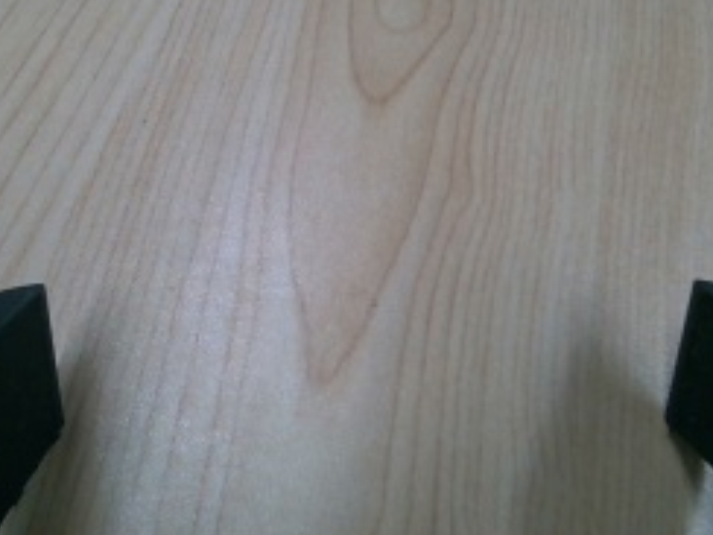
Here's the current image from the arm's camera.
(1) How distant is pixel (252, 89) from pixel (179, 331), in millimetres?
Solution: 67 millimetres.
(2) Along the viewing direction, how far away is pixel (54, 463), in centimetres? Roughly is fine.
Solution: 10 centimetres.
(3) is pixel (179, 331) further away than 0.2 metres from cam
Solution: No.
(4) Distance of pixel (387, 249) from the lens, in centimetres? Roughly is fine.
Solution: 14 centimetres.
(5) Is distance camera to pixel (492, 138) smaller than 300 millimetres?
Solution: Yes.
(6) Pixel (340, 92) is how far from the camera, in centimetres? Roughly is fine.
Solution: 16 centimetres.
